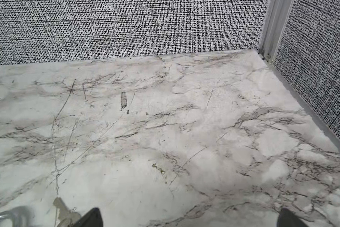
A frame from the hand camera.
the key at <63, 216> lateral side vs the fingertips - Left
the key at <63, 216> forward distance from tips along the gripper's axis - 5.3 cm
